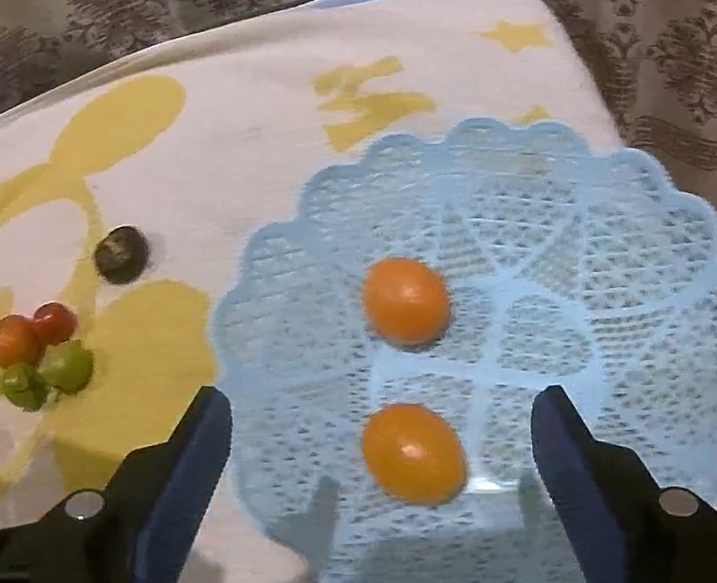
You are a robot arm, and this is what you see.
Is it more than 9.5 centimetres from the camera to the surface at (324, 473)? yes
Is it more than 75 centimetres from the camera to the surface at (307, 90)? no
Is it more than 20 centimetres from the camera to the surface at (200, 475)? no
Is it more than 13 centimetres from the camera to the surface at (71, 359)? yes
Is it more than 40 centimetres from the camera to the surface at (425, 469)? no
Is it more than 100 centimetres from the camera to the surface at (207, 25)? no
